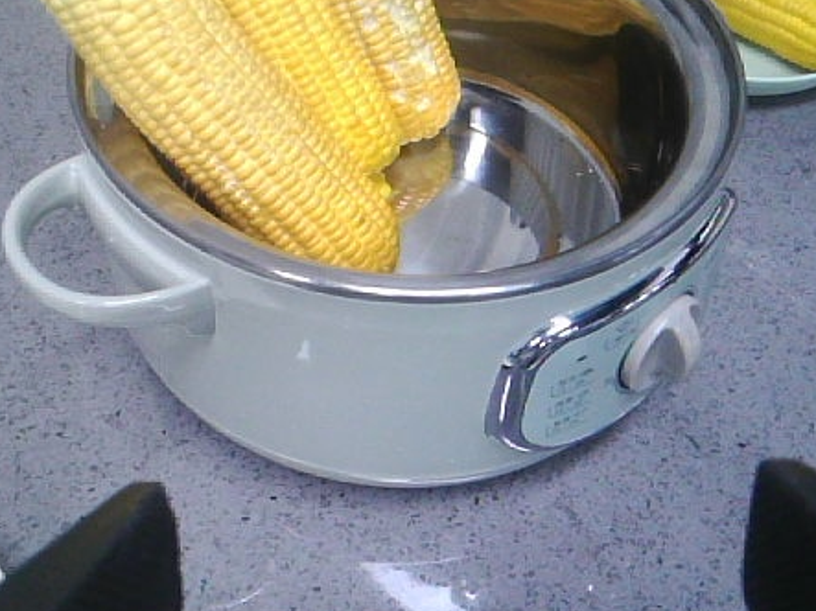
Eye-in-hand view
Cropping away the half of the image with the corn, which half would be kept, right or left?

right

To centre the corn, which direction would be productive to pan, left or right?

left

